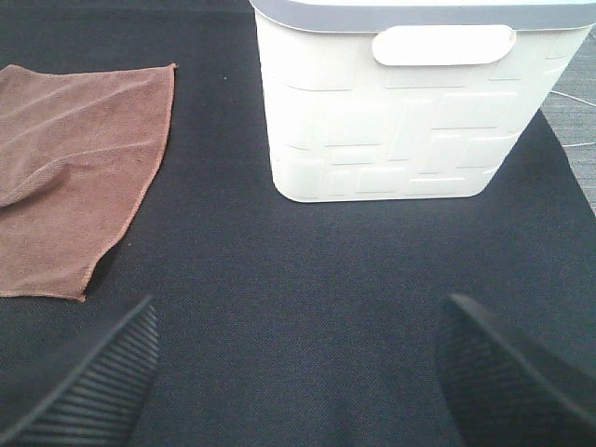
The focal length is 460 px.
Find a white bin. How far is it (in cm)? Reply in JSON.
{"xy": [411, 120], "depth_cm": 36.7}
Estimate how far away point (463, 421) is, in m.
0.10
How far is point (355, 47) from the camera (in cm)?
30.7
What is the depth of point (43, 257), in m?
0.40
